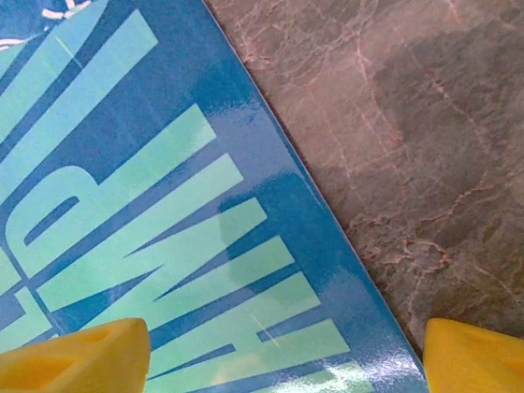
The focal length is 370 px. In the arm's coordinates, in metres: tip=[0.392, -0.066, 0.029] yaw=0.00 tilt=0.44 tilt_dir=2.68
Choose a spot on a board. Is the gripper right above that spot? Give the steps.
Board: at (148, 192)
Going straight down, the gripper lands at: (300, 315)
Error right in the image ≈ -0.048 m
Error up in the image ≈ 0.032 m
Image right, in the arm's axes = (cos(yaw), sin(yaw)) = (cos(0.00), sin(0.00)) = (1.000, 0.000)
Image up, in the arm's axes = (-sin(yaw), cos(yaw)) = (0.000, 1.000)
Move = error right × image right + error up × image up = -0.048 × (1.000, 0.000) + 0.032 × (0.000, 1.000) = (-0.048, 0.032) m
New position = tip + move = (0.392, -0.066) + (-0.048, 0.032) = (0.344, -0.034) m
Distance to move = √((-0.048)² + 0.032²) = 0.058 m
Lined up (within 0.02 m)? 0.058 ≥ 0.02, so no
